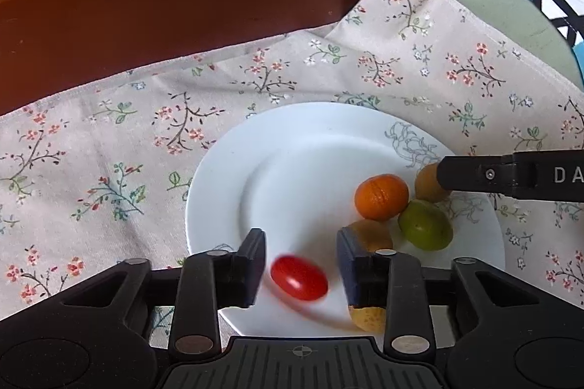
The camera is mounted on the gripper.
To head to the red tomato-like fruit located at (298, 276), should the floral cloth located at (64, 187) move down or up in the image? down
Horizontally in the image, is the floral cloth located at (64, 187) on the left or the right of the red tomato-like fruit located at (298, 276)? left
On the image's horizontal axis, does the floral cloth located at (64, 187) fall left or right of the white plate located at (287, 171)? left
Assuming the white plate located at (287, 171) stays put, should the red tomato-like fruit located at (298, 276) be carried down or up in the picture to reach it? up
